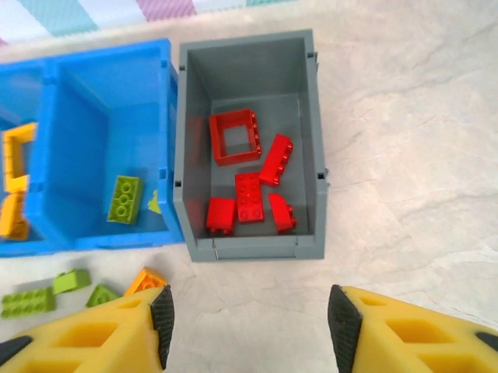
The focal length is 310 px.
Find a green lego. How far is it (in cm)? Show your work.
Location: (124, 198)
Opposite edges: (120, 223), (131, 176)
Size in the image = √((131 - 120)² + (223 - 176)²) = 48 px
Actual size ≈ 6.6 cm
Distance = focal length · actual size / size in the image = 310 · 6.6 / 48 = 42.6 cm
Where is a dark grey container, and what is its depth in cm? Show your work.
Location: (249, 248)
Opposite edges: (243, 37), (253, 258)
Size in the image = √((253 - 243)² + (258 - 37)²) = 221 px
Actual size ≈ 25.0 cm
Distance = focal length · actual size / size in the image = 310 · 25.0 / 221 = 35.1 cm
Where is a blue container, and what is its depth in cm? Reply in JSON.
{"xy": [109, 54], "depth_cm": 36.9}
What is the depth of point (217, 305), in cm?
38.6
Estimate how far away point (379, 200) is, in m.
0.393
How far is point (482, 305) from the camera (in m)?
0.349
